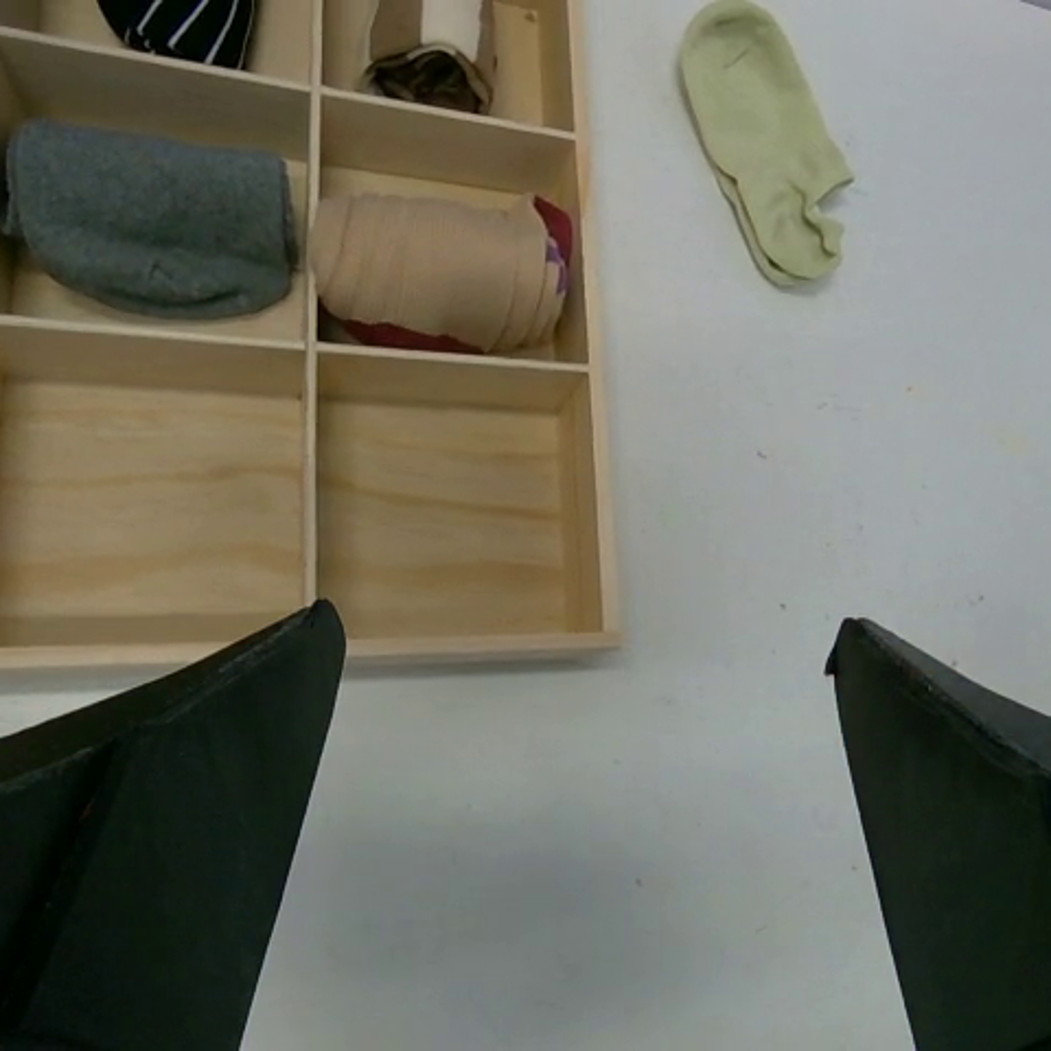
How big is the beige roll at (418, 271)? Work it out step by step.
True size ≈ 9.7 cm
Edge pixels: (311, 270), (565, 274)
Size in pixels = √((565 - 311)² + (274 - 270)²) = 254 px
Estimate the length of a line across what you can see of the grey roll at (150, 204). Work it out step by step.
True size ≈ 6.4 cm
Edge pixels: (135, 310), (161, 137)
Size in pixels = √((161 - 135)² + (310 - 137)²) = 175 px
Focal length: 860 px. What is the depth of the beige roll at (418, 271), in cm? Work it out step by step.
Distance from the camera = focal length · true size / size in pixels = 860 · 9.7 / 254 = 32.8 cm
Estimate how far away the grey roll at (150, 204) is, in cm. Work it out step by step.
Distance from the camera = focal length · true size / size in pixels = 860 · 6.4 / 175 = 31.5 cm
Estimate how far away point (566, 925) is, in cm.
34.8
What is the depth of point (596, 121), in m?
0.436
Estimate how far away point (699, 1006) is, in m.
0.360
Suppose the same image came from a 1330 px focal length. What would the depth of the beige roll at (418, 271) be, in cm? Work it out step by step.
Distance from the camera = focal length · true size / size in pixels = 1330 · 9.7 / 254 = 50.8 cm
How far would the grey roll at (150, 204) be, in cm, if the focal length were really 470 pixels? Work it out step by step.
Distance from the camera = focal length · true size / size in pixels = 470 · 6.4 / 175 = 17.2 cm
